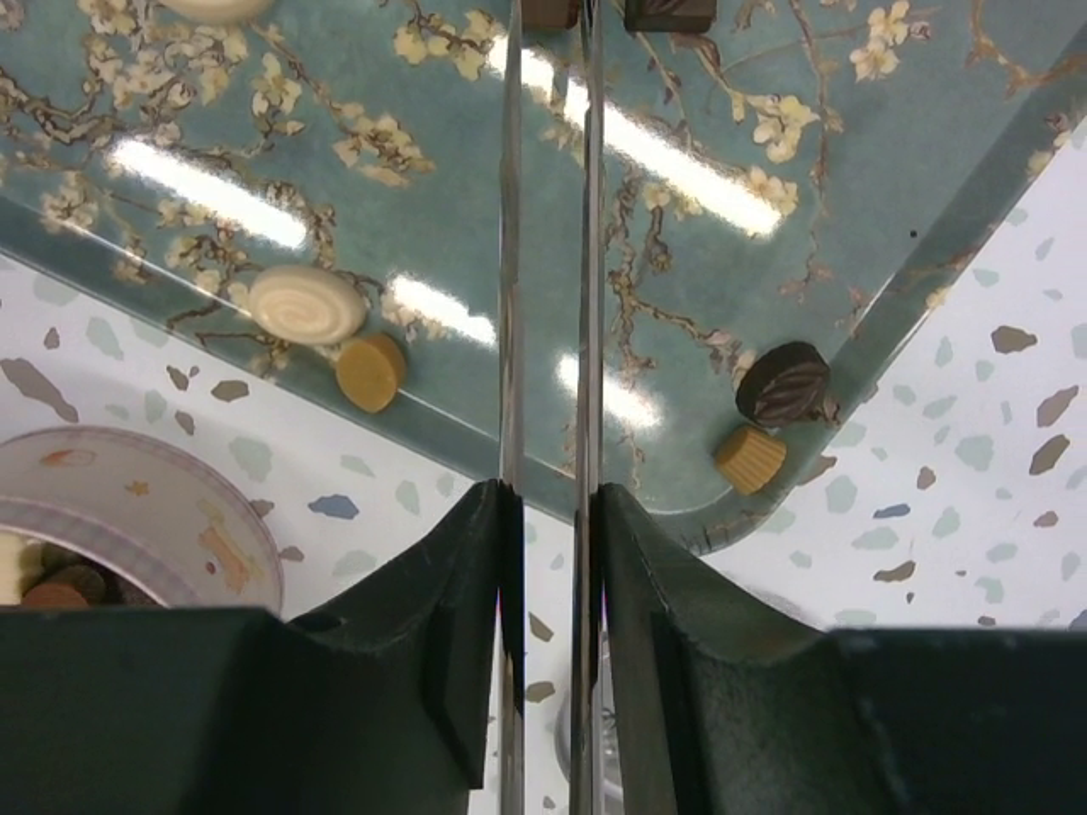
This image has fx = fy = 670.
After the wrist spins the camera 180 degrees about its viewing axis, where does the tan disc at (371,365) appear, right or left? right
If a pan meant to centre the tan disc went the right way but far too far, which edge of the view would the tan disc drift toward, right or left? right
